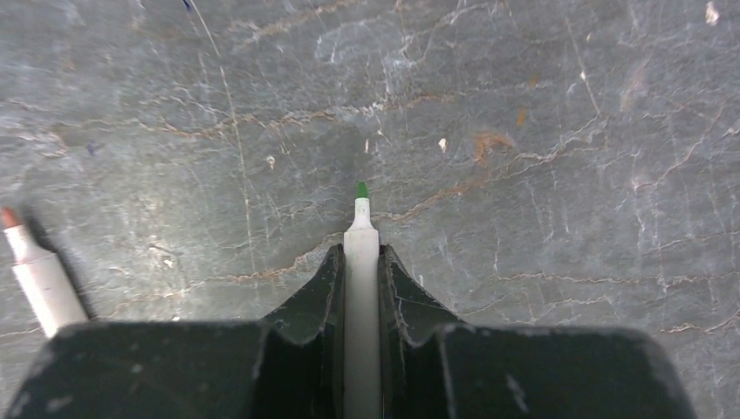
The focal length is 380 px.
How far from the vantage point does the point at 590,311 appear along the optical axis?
0.188 m

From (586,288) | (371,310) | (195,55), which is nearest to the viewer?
(371,310)

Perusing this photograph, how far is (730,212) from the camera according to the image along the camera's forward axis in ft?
0.636

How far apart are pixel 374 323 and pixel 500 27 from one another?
13.2 centimetres

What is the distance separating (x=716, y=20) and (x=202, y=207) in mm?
247

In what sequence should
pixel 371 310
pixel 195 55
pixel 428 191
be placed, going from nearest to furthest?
pixel 371 310, pixel 195 55, pixel 428 191

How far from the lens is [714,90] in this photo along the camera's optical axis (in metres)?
0.182

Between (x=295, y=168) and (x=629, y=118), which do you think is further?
(x=629, y=118)

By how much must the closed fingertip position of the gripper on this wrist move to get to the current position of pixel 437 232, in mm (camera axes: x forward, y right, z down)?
(18, 32, -7)

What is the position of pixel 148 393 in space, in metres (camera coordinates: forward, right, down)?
(0.031, -0.018, 0.015)

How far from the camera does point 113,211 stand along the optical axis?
0.473 ft

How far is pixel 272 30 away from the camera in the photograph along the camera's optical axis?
14.4 centimetres

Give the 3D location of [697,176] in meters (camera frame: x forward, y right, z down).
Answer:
(0.187, 0.165, -0.017)

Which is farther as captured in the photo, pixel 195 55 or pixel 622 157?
pixel 622 157

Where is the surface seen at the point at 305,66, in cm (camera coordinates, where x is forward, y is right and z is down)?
(14.8, -2.5, -5.7)

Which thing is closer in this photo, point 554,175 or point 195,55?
point 195,55

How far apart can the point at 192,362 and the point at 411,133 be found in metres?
0.139

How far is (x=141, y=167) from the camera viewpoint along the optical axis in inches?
5.65

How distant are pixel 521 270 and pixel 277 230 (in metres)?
0.114

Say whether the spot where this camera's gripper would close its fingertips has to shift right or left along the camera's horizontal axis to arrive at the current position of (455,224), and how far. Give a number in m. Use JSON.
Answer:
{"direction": "right", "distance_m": 0.040}

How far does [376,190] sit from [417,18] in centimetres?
7.2

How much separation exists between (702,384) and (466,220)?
0.172m

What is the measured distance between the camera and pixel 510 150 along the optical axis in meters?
0.168

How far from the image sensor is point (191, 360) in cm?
3.2

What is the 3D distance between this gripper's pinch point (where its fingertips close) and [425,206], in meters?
0.036

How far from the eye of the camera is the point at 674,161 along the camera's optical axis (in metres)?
0.184

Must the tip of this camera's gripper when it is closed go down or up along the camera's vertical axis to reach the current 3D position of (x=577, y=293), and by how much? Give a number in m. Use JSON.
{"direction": "down", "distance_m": 0.024}
